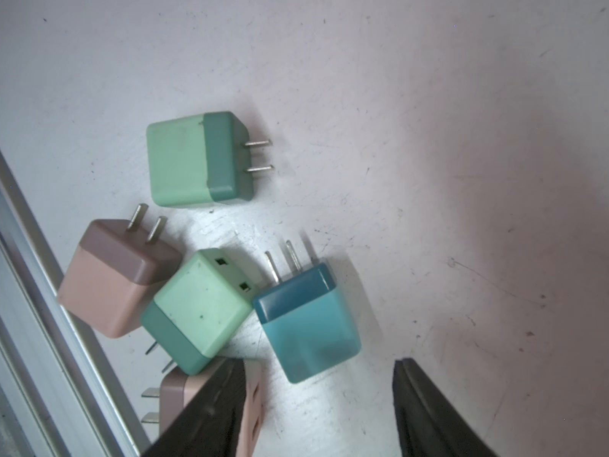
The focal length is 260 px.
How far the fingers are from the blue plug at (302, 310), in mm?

Roughly 32mm.

